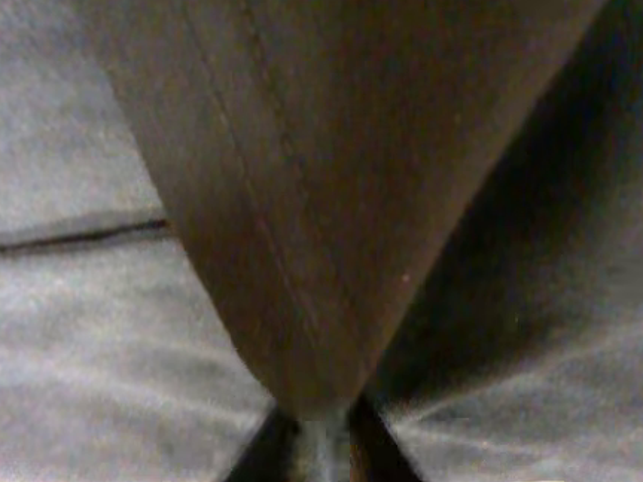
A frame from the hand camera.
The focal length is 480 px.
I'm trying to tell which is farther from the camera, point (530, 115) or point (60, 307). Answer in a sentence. Of point (530, 115) and point (60, 307), the one with the larger depth is point (60, 307).
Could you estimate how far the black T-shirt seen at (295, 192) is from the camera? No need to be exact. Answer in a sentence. The camera is separated from the black T-shirt seen at (295, 192) by 0.09 m.
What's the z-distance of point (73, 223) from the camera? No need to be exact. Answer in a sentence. The camera's distance to point (73, 223) comes out to 0.10 m.
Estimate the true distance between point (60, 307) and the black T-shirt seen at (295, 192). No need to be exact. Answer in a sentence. Between point (60, 307) and the black T-shirt seen at (295, 192), the distance is 0.07 m.
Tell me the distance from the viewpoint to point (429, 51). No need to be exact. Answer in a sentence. The z-distance from the camera to point (429, 51) is 0.07 m.
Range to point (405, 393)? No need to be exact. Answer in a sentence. Point (405, 393) lies at roughly 0.12 m from the camera.
